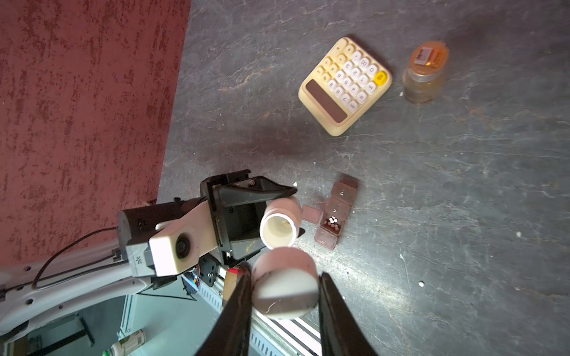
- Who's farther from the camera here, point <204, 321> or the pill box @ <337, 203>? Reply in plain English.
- It's point <204, 321>.
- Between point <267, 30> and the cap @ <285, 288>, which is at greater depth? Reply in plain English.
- That's point <267, 30>.
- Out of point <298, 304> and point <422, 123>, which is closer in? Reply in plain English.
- The nearer one is point <298, 304>.
